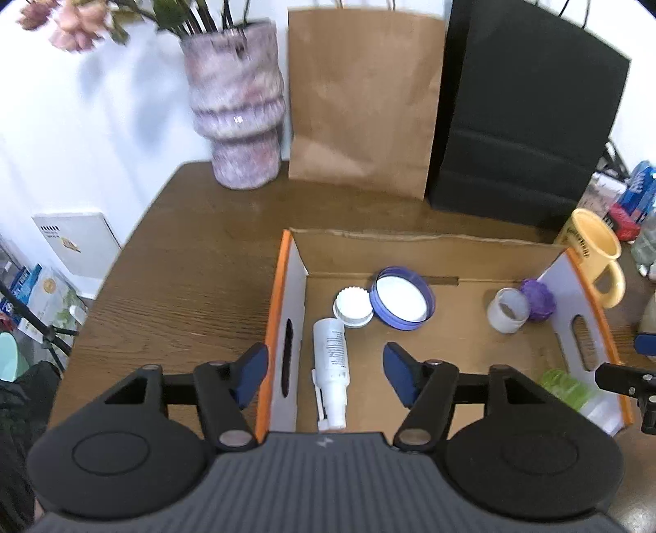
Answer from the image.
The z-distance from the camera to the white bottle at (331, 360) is 0.248 m.
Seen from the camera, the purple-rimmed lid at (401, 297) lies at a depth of 0.309 m.
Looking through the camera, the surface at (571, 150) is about 0.298 m away.
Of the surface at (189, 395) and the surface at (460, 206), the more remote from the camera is the surface at (460, 206).
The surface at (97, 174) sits 0.558 m from the camera.
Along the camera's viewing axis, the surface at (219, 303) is 0.315 m out.
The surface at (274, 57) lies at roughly 0.312 m from the camera.
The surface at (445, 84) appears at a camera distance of 0.318 m.
